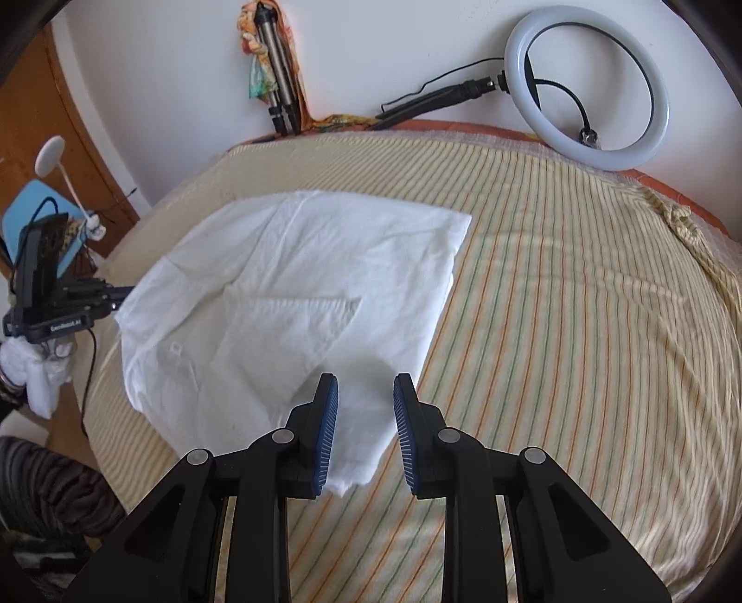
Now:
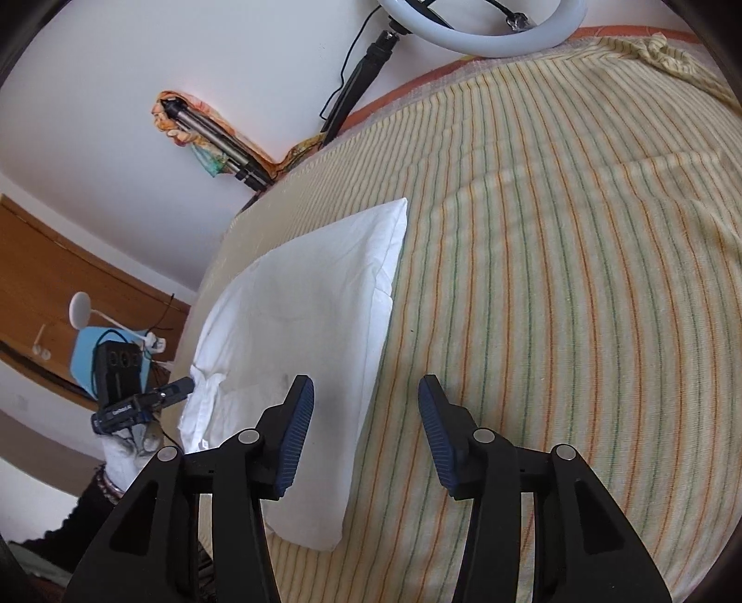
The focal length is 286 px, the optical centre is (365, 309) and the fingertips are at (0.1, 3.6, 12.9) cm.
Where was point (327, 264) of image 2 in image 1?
[401, 232]
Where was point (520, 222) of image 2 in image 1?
[550, 276]
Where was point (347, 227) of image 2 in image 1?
[421, 212]
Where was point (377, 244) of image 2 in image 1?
[454, 239]
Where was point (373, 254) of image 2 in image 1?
[453, 245]
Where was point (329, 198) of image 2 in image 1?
[377, 176]
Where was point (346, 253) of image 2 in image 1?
[421, 231]
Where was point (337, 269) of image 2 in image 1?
[414, 240]
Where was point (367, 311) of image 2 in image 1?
[446, 283]
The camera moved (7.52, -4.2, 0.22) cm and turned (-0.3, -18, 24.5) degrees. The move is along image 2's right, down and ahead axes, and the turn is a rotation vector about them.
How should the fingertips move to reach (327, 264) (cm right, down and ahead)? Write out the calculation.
In image 1: (401, 232)
Lens distortion: small
Corrected for the turn = (401, 232) rotated by (0.3, 18, -24.5) degrees = (456, 196)
Disparity in x = 456 - 327 = 129 px
Pixels from centre = 456 - 365 = 91 px
Depth = (focal length * move right - pixels from centre * move ahead) / disparity = (286 * 7.52 - 91 * 0.22) / 129 = (2150.72 - 20.02) / 129 = 2130.7 / 129 = 16.5 cm
Right of the camera = (x - centre x) * depth / focal length = (327 - 365) * 16.5 / 286 = -2.2 cm
Down from the camera = (y - centre y) * depth / focal length = (264 - 309) * 16.5 / 286 = -2.6 cm
Offset = (right, down, depth) - fingertips = (-2.2, -2.6, 16.5) - (0.1, 3.6, 12.9) = (-2.3, -6.2, 3.6) cm
Between the fingers? no
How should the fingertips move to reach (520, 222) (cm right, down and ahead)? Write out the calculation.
In image 1: (550, 276)
Lens distortion: too large to triangulate
Depth by eye: about 11.8 cm
Right of the camera: about 7.4 cm
Down from the camera: about -4.1 cm
Offset = (right, down, depth) - fingertips = (7.4, -4.1, 11.8) - (0.1, 3.6, 12.9) = (7.3, -7.7, -1.1) cm
Between the fingers? no
